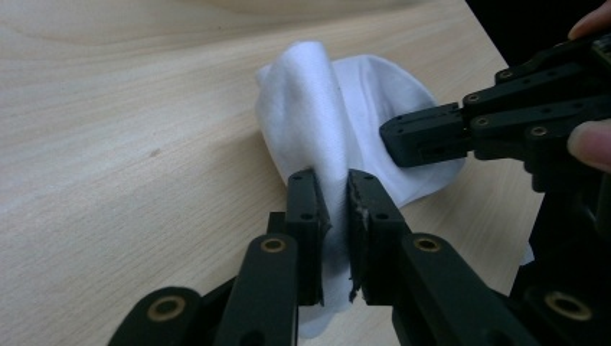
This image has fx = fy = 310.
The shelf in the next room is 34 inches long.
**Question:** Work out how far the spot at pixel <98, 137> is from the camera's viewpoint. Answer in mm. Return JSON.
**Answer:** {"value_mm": 115}

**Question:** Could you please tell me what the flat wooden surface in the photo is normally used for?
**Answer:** Putting things on

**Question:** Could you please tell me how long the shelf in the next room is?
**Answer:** 34 inches

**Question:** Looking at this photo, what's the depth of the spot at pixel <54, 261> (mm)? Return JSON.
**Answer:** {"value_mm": 97}

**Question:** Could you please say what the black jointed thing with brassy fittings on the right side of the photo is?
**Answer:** It is a mechanical gripper.

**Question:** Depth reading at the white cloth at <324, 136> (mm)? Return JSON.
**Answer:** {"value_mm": 92}

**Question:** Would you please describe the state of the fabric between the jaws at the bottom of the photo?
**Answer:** It is bunched up and pinched between the jaws.

